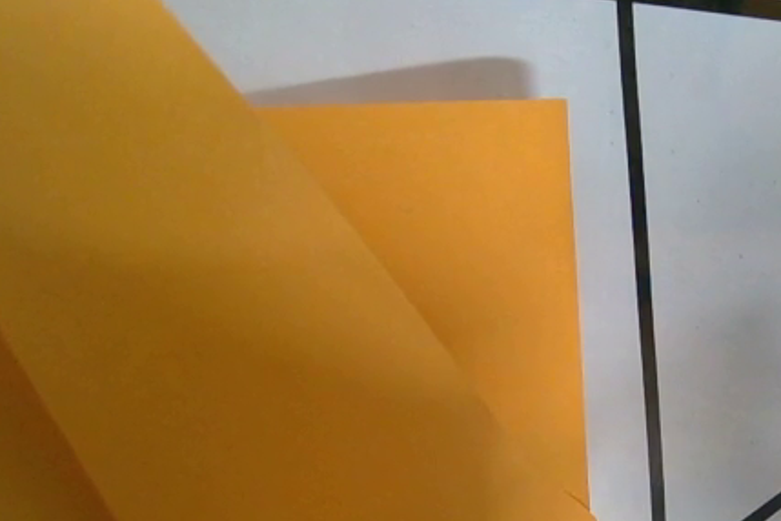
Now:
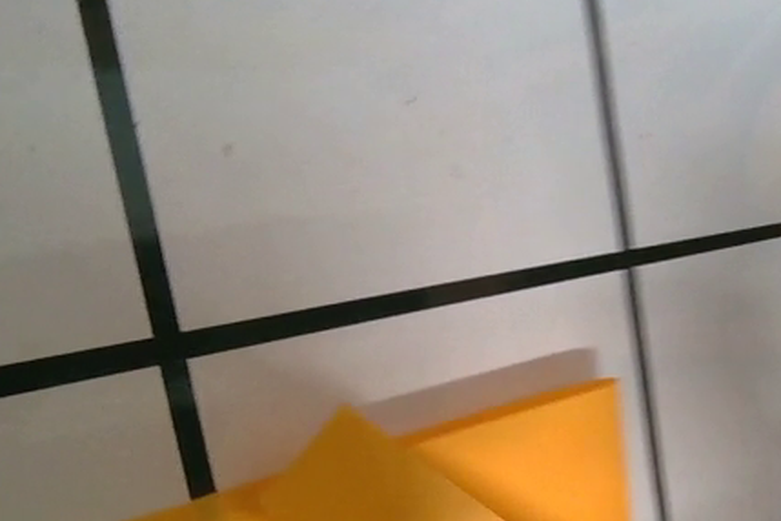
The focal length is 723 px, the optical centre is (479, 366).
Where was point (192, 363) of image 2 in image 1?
out of view
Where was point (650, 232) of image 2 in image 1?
out of view
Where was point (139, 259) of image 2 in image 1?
out of view
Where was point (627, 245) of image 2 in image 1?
out of view
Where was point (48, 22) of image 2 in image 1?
out of view
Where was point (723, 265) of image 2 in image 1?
[747, 41]
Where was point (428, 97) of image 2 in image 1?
out of view
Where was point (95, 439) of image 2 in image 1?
out of view
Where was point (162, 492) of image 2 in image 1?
out of view
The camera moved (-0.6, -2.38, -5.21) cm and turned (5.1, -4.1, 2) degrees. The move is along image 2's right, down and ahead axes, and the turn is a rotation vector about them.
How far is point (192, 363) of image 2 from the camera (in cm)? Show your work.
In image 1: out of view, so can't triangulate
Estimated depth ~ 10.5 cm
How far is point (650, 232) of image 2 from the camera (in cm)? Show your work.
In image 1: out of view, so can't triangulate
Estimated depth ~ 16.6 cm
